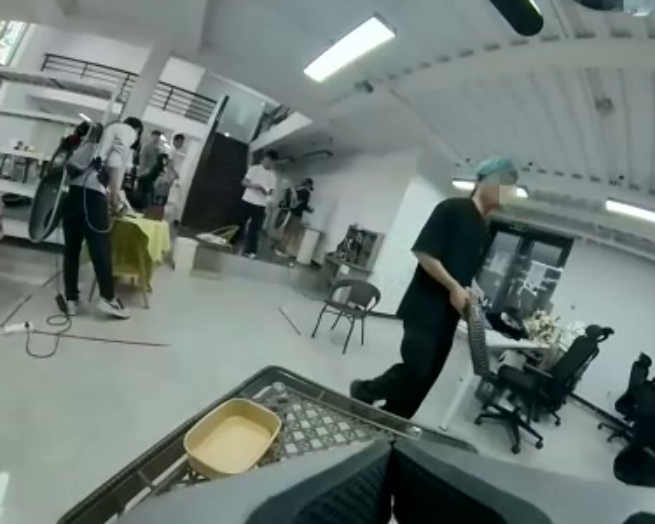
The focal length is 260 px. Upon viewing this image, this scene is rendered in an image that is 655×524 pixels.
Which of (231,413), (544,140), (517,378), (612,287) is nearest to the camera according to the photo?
(231,413)

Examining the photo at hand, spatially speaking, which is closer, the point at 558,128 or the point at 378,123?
the point at 558,128

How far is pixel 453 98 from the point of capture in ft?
8.020

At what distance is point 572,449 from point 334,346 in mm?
2636

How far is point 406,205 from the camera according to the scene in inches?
153.42

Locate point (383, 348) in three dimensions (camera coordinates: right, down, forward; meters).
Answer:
(0.619, 0.982, 2.830)

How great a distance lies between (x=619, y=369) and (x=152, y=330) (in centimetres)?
568.0

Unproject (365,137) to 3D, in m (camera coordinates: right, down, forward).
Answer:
(0.578, -2.123, 4.337)

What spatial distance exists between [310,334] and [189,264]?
77.11 inches

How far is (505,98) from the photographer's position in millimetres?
2004

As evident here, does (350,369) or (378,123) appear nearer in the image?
(350,369)

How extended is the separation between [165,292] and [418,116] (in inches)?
131.58

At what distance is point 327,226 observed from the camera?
5.281 m

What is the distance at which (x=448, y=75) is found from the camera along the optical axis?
1973 millimetres

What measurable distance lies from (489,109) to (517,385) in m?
2.692

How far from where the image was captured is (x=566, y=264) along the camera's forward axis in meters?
3.259

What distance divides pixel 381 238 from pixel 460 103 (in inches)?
83.30

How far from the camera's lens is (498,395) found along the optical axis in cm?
194.7

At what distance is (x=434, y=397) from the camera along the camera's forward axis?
195.8 cm

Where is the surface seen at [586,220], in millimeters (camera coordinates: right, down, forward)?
(3595, -783, 2683)

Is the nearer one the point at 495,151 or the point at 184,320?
the point at 184,320

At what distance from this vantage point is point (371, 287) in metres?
2.642

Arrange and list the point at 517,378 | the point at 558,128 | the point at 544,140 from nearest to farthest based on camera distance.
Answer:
the point at 517,378, the point at 558,128, the point at 544,140
